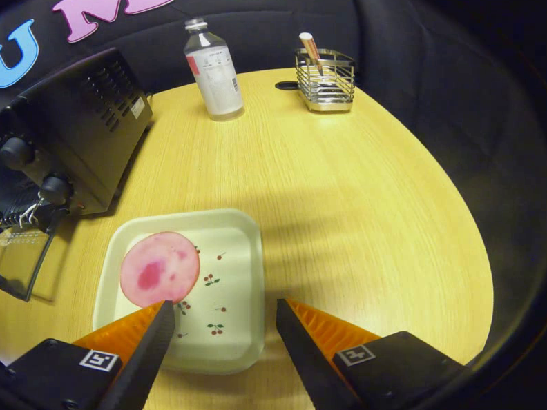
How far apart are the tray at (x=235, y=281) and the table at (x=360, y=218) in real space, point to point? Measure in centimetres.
12.9 centimetres
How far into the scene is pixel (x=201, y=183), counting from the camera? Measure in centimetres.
24.7 centimetres
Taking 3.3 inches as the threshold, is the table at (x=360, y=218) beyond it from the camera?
Yes
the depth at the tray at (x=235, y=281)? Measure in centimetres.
17.1 centimetres
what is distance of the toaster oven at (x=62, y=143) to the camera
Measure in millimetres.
135 millimetres
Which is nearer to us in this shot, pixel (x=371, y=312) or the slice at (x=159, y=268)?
Pixel (x=371, y=312)
